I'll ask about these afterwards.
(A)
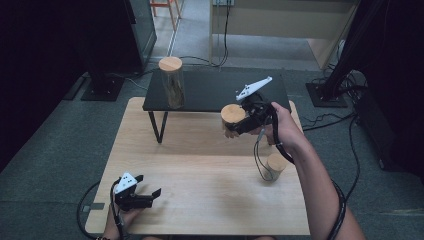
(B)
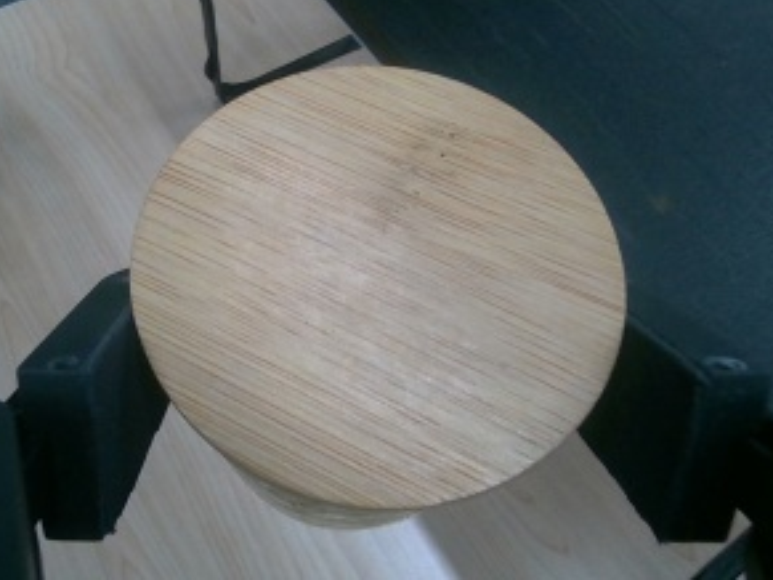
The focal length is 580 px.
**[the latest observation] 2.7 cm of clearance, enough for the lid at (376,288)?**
No.

